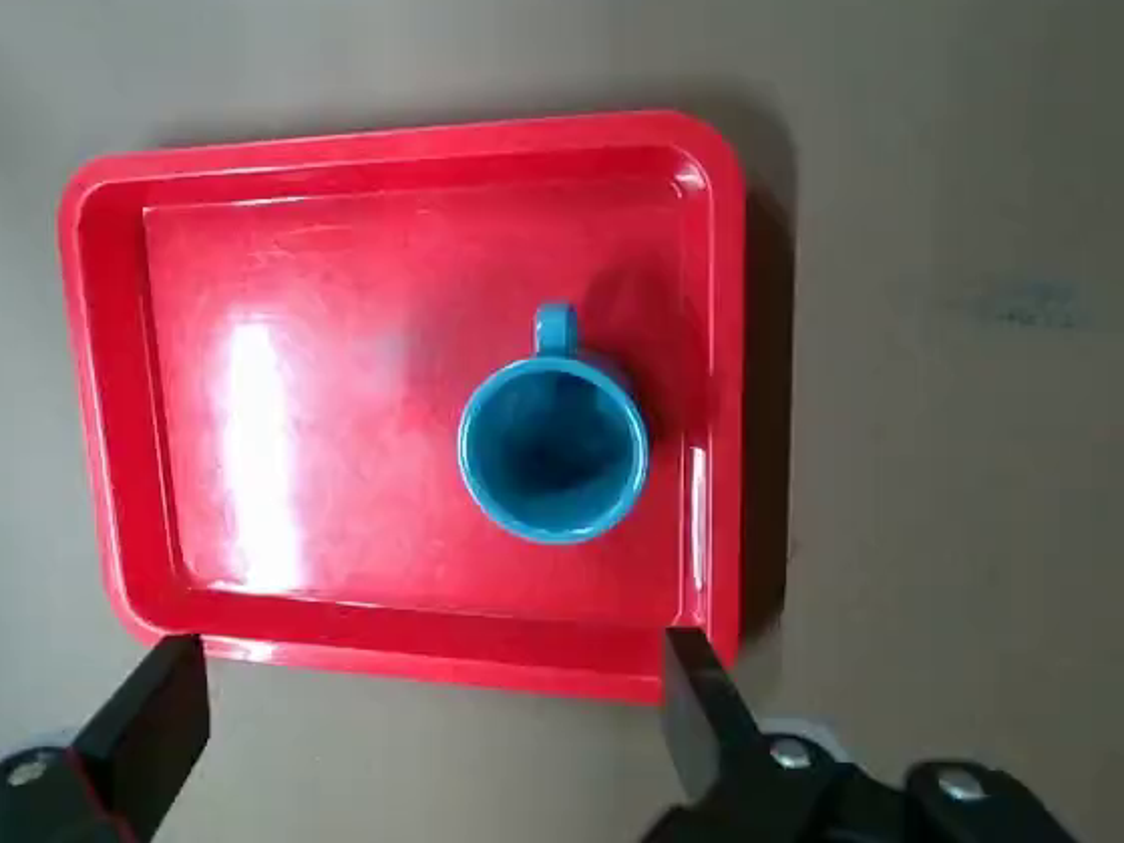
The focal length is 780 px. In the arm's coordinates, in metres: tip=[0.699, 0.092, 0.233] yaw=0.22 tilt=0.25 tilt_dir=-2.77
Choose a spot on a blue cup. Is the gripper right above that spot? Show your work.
Blue cup: at (549, 447)
Going straight down, the gripper lands at: (583, 410)
Offset right in the image ≈ -0.016 m
Offset up in the image ≈ -0.019 m
Image right, in the arm's axes = (cos(yaw), sin(yaw)) = (cos(0.22), sin(0.22)) = (0.976, 0.218)
Image up, in the arm's axes = (-sin(yaw), cos(yaw)) = (-0.218, 0.976)
Move = offset right × image right + offset up × image up = -0.016 × (0.976, 0.218) + (-0.019) × (-0.218, 0.976) = (-0.011, -0.022) m
Target = tip + move = (0.699, 0.092) + (-0.011, -0.022) = (0.688, 0.070) m
Distance to move = √((-0.011)² + (-0.022)²) = 0.025 m
Lined up (within 0.02 m)? 0.025 ≥ 0.02, so no
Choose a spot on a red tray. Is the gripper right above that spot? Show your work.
Red tray: at (302, 421)
Going straight down, the gripper lands at: (583, 410)
Offset right in the image ≈ -0.149 m
Offset up in the image ≈ -0.015 m
Image right, in the arm's axes = (cos(yaw), sin(yaw)) = (cos(0.22), sin(0.22)) = (0.976, 0.218)
Image up, in the arm's axes = (-sin(yaw), cos(yaw)) = (-0.218, 0.976)
Move = offset right × image right + offset up × image up = -0.149 × (0.976, 0.218) + (-0.015) × (-0.218, 0.976) = (-0.142, -0.047) m
Target = tip + move = (0.699, 0.092) + (-0.142, -0.047) = (0.557, 0.045) m
Distance to move = √((-0.142)² + (-0.047)²) = 0.150 m
Lined up (within 0.02 m)? 0.150 ≥ 0.02, so no
